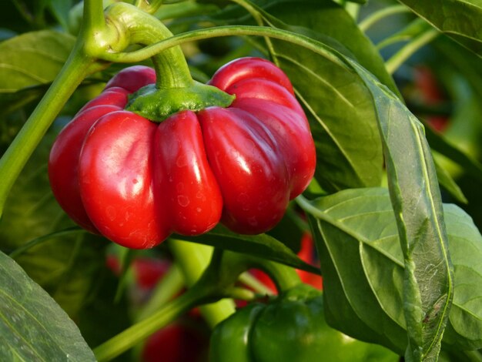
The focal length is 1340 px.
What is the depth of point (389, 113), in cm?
35.8
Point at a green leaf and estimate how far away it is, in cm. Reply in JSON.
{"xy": [336, 118], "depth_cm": 48.3}
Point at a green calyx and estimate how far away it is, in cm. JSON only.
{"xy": [175, 100], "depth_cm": 41.6}
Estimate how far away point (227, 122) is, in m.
0.400
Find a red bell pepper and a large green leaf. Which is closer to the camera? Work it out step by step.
Red bell pepper: at (185, 159), depth: about 39.3 cm
Large green leaf: at (382, 269), depth: about 43.9 cm
Depths: 39.3 < 43.9
Closer to the camera: red bell pepper
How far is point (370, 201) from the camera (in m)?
0.465
